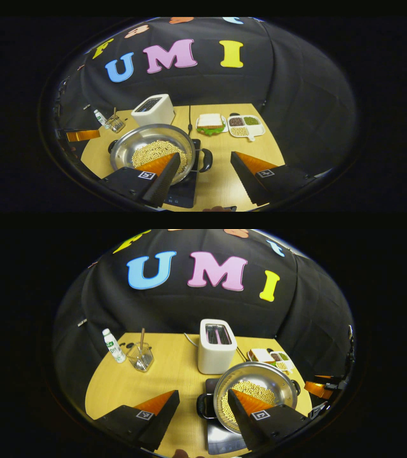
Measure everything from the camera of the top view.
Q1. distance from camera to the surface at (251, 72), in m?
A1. approximately 0.508 metres

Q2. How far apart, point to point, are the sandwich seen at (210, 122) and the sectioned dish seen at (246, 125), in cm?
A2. approximately 15.8 centimetres

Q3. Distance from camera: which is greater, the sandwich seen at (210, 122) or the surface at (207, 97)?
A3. the surface at (207, 97)

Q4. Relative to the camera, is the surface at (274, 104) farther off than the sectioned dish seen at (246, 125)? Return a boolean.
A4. true

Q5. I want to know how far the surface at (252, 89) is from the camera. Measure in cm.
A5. approximately 61.0 centimetres

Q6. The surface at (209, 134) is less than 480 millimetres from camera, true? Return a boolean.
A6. true

